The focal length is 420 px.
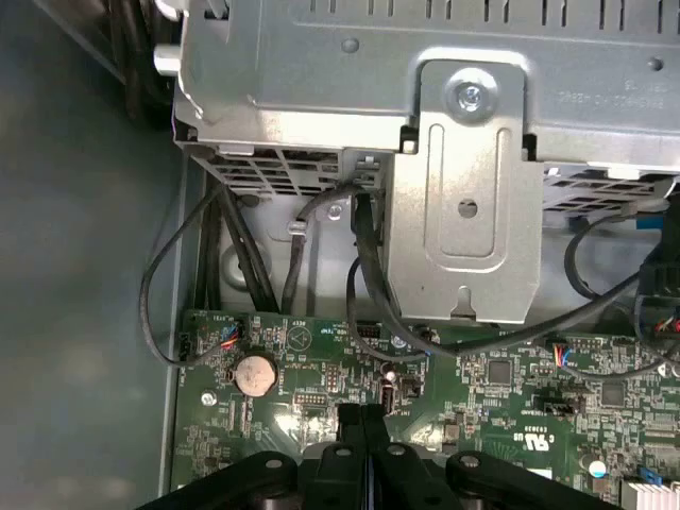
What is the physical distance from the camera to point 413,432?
21.1 cm

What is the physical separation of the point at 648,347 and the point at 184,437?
0.760 feet

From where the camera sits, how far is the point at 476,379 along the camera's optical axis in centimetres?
21.2

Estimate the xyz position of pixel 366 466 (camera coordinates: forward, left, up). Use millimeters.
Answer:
(108, -7, -54)

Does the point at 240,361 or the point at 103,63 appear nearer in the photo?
the point at 103,63

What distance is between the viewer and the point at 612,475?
8.23 inches

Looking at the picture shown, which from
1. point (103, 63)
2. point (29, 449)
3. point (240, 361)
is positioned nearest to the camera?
point (29, 449)

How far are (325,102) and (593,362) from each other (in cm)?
18.5

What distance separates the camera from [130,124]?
0.506 ft

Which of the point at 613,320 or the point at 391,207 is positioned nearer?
the point at 391,207

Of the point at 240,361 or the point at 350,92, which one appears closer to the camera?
the point at 350,92

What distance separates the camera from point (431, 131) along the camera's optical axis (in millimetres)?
135

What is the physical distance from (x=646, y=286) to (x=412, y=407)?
11.6 centimetres

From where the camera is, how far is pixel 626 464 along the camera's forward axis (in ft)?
0.687

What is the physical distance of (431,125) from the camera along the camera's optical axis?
5.34 inches

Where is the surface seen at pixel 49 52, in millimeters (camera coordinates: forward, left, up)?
(108, 75, 54)

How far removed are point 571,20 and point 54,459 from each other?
211mm

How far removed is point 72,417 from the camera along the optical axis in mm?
130

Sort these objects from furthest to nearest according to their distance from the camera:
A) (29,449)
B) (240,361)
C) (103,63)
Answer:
(240,361) > (103,63) > (29,449)

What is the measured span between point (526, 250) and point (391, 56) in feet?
0.250

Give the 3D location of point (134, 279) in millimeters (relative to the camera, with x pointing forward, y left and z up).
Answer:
(167, 81, -8)

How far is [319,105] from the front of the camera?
0.448 feet

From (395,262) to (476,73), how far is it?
67mm
